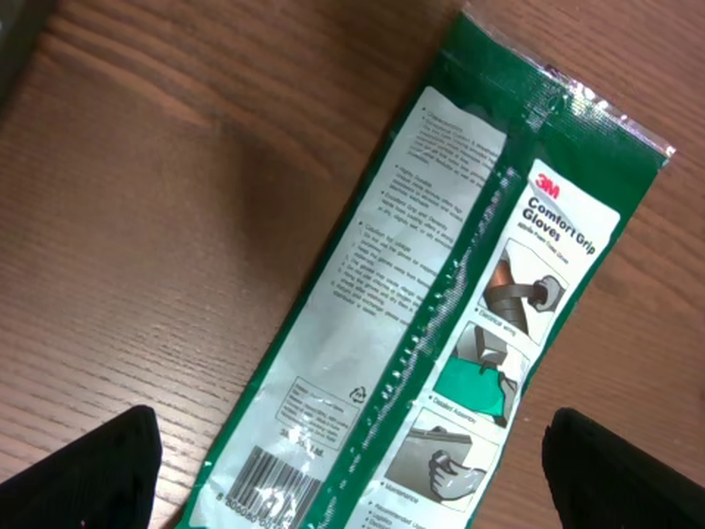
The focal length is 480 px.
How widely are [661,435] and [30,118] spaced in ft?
1.236

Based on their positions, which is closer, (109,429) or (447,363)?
(109,429)

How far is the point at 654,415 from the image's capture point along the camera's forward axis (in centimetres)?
28.0

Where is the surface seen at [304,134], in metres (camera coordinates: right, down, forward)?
(-0.024, -0.065, 0.239)

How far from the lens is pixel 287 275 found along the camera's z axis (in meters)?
0.237

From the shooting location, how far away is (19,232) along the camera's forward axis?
0.700 ft

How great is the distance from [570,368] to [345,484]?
0.464 ft

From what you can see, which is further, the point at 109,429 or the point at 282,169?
the point at 282,169

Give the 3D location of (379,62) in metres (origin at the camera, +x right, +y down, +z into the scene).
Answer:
(0.014, -0.105, 0.247)

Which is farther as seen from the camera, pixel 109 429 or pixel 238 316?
pixel 238 316

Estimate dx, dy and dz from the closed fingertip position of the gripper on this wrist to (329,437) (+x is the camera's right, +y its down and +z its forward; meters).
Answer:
(-0.009, 0.047, 0.128)

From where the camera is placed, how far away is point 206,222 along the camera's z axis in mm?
230

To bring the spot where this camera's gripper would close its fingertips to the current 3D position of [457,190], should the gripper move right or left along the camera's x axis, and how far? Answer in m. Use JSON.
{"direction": "right", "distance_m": 0.054}

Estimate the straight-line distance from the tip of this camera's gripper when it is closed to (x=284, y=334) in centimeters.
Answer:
13.6

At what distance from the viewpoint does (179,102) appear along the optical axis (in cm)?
22.7

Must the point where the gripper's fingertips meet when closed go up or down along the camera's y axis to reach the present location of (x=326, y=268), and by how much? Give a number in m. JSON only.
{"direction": "up", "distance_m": 0.032}

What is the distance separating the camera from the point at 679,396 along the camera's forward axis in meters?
0.284

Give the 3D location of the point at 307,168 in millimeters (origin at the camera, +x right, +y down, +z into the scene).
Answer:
(-23, -48, 239)

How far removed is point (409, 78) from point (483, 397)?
0.168m

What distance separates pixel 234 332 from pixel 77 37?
6.14 inches

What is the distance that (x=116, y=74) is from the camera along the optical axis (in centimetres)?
22.2

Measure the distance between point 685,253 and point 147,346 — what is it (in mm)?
306

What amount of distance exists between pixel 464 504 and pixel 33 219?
247mm

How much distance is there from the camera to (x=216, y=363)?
0.756 ft

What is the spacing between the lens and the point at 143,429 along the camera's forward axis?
0.094m
